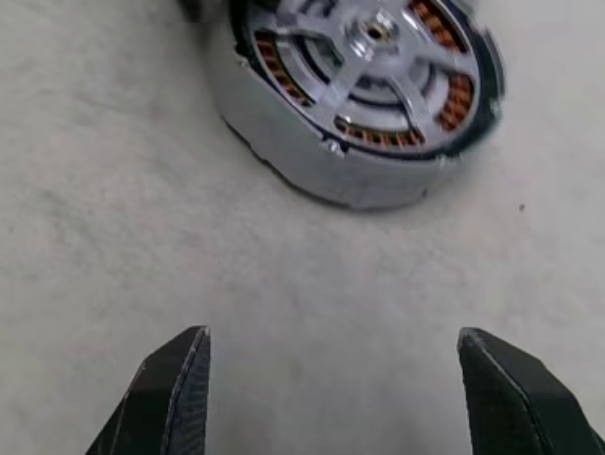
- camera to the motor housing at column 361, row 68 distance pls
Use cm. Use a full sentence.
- The estimated depth of the motor housing at column 361, row 68 from the camera is 15.6 centimeters.
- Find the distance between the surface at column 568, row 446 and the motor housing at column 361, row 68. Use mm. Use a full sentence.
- From the surface at column 568, row 446 to the motor housing at column 361, row 68 it is 106 millimeters.
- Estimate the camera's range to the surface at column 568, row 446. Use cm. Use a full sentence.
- The surface at column 568, row 446 appears at a camera distance of 7.2 centimeters.
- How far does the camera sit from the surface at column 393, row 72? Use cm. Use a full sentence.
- The surface at column 393, row 72 is at a depth of 16.0 centimeters.
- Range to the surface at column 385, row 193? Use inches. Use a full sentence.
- The camera is separated from the surface at column 385, row 193 by 6.2 inches.
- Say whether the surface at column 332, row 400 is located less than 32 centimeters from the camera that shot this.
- yes
